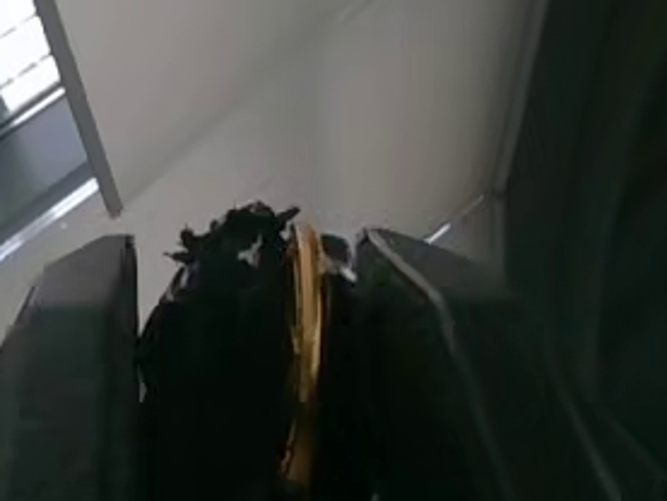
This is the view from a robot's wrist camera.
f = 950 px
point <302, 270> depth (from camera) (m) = 0.097
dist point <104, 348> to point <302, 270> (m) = 0.029
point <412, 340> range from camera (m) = 0.083
